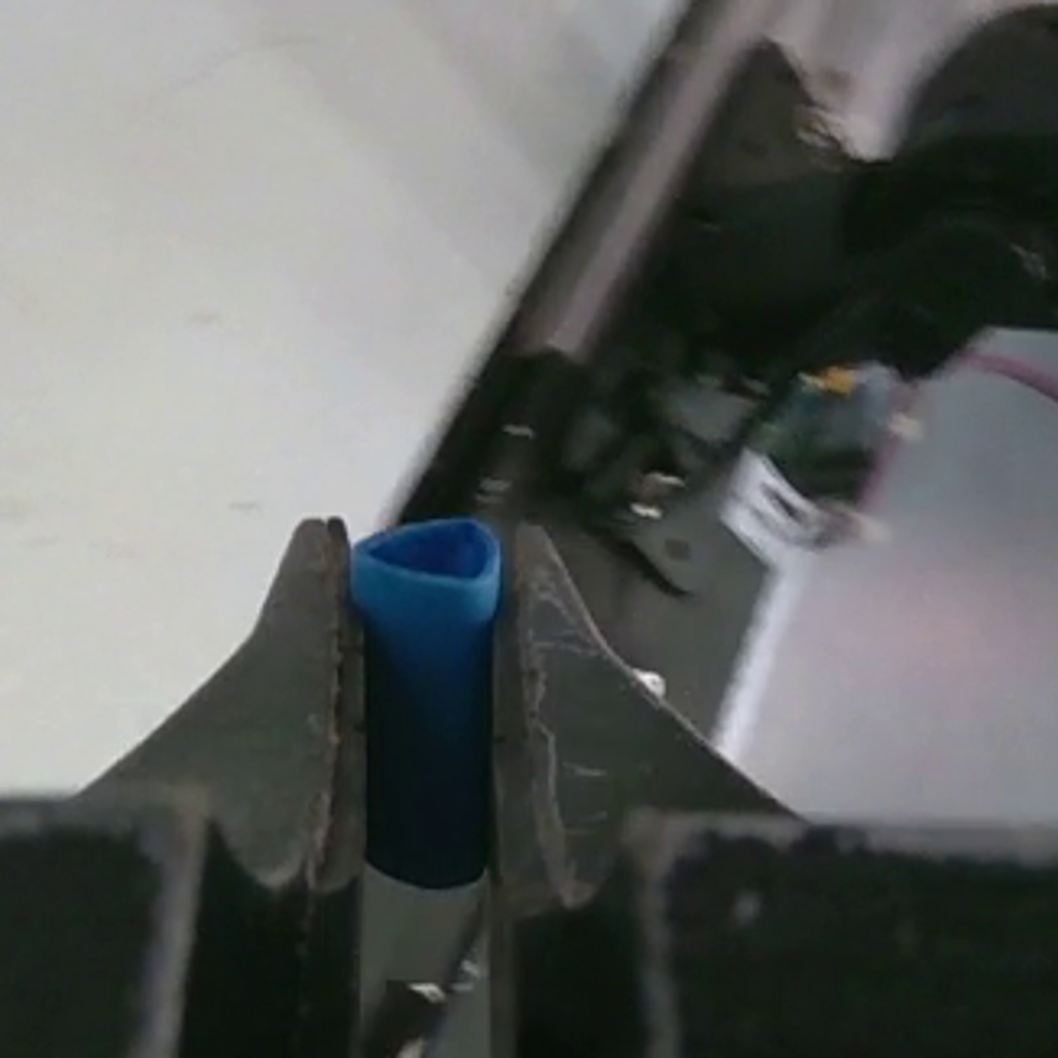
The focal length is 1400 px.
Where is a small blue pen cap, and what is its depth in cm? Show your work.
Location: (426, 576)
Edge pixels: (426, 524), (426, 887)
Span in the image = 887 - 524 = 363 px
Physical span ~ 3.0 cm
Depth = focal length * physical span / span in the image = 1400 * 3.0 / 363 = 11.6 cm
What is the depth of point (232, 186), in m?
0.338
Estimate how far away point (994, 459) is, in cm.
58.6
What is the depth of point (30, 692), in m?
0.285
